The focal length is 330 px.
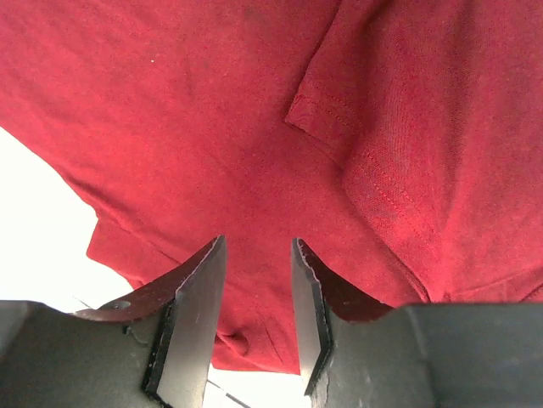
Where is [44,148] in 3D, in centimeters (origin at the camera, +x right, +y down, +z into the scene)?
(-16.2, -4.3, 23.4)

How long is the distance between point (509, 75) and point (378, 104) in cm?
5.8

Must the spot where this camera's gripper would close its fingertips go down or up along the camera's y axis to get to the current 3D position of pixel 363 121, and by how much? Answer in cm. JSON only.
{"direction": "up", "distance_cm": 6.2}

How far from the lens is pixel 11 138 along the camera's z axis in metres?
0.242

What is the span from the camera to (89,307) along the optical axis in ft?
1.042

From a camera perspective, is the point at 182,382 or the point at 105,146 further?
the point at 105,146

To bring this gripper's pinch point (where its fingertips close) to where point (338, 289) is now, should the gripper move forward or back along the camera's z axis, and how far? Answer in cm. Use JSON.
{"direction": "back", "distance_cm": 6.2}

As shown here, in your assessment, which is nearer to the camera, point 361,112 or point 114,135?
point 361,112

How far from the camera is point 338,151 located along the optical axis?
186 mm

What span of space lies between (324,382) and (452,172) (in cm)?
15.3

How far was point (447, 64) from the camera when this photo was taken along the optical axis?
0.155 meters

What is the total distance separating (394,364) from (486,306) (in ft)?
0.037

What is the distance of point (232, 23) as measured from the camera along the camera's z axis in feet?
0.555

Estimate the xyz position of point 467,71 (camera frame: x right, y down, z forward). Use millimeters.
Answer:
(92, -65, 155)

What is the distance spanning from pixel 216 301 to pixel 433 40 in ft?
0.492

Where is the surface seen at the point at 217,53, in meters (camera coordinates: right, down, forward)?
(-0.029, -0.084, 0.178)

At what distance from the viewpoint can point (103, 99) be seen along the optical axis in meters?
0.206

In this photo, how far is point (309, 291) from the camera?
0.087 meters

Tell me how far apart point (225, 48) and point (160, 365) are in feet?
0.528

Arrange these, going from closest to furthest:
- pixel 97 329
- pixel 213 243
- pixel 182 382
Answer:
pixel 97 329, pixel 182 382, pixel 213 243

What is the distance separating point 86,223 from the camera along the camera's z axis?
0.870 ft

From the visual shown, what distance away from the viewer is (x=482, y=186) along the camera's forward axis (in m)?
0.178

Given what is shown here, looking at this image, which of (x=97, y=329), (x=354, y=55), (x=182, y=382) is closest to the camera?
(x=97, y=329)

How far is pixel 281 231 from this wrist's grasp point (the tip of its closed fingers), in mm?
74

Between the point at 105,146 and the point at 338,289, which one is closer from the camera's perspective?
the point at 338,289

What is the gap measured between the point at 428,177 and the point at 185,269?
5.43 inches

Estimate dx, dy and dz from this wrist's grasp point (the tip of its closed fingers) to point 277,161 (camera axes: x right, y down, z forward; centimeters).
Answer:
(0.9, -4.5, 5.0)
